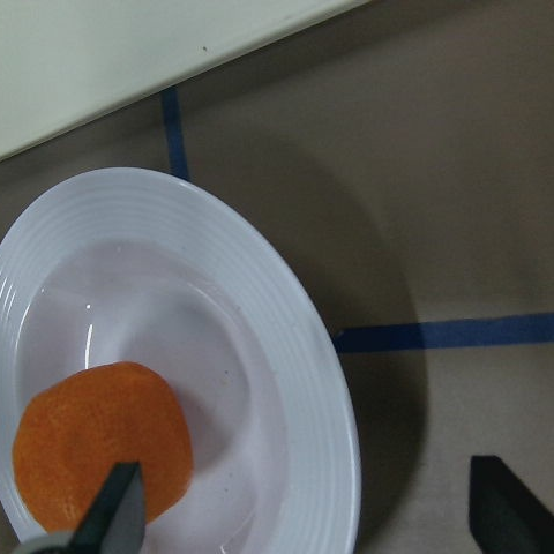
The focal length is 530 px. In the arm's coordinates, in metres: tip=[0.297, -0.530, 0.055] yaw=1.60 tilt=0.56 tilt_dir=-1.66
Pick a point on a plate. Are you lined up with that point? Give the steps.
Plate: at (126, 264)
Spot straight below the gripper: (345, 443)
Gap right in the image ≈ -0.110 m
Gap up in the image ≈ 0.063 m
Image right, in the arm's axes = (cos(yaw), sin(yaw)) = (cos(1.60), sin(1.60)) = (-0.029, 1.000)
Image up, in the arm's axes = (-sin(yaw), cos(yaw)) = (-1.000, -0.029)
Move = gap right * image right + gap up * image up = -0.110 * (-0.029, 1.000) + 0.063 * (-1.000, -0.029) = (-0.060, -0.112) m
Target = tip + move = (0.297, -0.530) + (-0.060, -0.112) = (0.237, -0.642) m
Length of the move = sqrt((-0.060)^2 + (-0.112)^2) = 0.127 m
Lined up (within 0.02 m)? 0.127 >= 0.02, so no
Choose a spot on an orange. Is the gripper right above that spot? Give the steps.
Orange: at (111, 414)
Spot straight below the gripper: (345, 443)
Gap right in the image ≈ -0.089 m
Gap up in the image ≈ 0.004 m
Image right, in the arm's axes = (cos(yaw), sin(yaw)) = (cos(1.60), sin(1.60)) = (-0.029, 1.000)
Image up, in the arm's axes = (-sin(yaw), cos(yaw)) = (-1.000, -0.029)
Move = gap right * image right + gap up * image up = -0.089 * (-0.029, 1.000) + 0.004 * (-1.000, -0.029) = (-0.001, -0.089) m
Target = tip + move = (0.297, -0.530) + (-0.001, -0.089) = (0.296, -0.619) m
Length of the move = sqrt((-0.001)^2 + (-0.089)^2) = 0.089 m
Lined up (within 0.02 m)? 0.089 >= 0.02, so no
